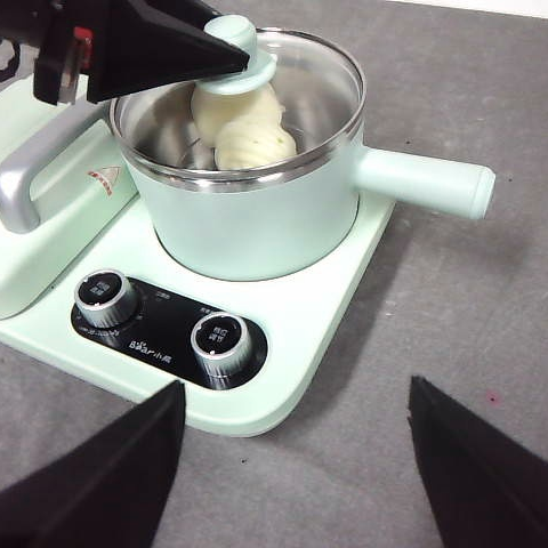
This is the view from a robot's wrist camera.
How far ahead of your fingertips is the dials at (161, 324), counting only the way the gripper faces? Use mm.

Still 184 millimeters.

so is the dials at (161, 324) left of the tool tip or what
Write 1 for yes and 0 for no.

1

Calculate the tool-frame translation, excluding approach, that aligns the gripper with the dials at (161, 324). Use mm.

Shift 84 millimeters left and 75 millimeters down.

